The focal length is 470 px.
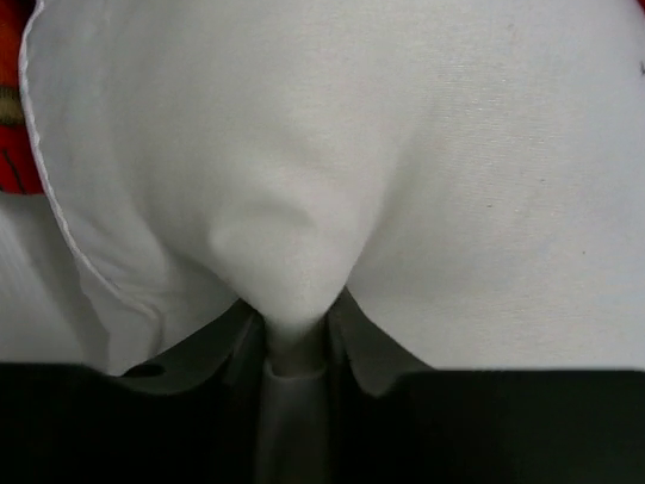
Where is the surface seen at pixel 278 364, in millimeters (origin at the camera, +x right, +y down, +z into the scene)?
(-11, 30, 116)

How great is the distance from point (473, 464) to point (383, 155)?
0.13 meters

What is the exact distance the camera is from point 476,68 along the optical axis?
16.3 cm

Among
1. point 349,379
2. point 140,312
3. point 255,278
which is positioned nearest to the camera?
point 349,379

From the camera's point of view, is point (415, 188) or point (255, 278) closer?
point (255, 278)

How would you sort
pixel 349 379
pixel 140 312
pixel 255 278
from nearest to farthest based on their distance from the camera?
pixel 349 379 → pixel 255 278 → pixel 140 312

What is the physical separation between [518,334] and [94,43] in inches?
7.06

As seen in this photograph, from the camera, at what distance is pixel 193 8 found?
13.7 cm

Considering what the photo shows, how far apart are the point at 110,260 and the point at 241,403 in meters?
0.08

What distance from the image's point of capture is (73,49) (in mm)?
148

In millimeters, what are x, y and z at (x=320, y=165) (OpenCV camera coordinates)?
(-1, -22, 134)

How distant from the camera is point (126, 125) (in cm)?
14.1

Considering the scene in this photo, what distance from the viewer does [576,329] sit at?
0.608 feet

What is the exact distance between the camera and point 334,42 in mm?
141

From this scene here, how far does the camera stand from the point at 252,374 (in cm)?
9.9

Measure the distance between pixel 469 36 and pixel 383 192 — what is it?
0.07 m

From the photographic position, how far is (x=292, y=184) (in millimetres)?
128

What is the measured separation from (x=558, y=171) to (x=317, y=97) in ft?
0.33

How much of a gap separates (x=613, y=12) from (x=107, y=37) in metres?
0.20

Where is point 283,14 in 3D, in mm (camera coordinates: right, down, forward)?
(-12, -67, 136)

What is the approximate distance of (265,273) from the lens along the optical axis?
0.12 meters

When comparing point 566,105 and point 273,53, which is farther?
point 566,105
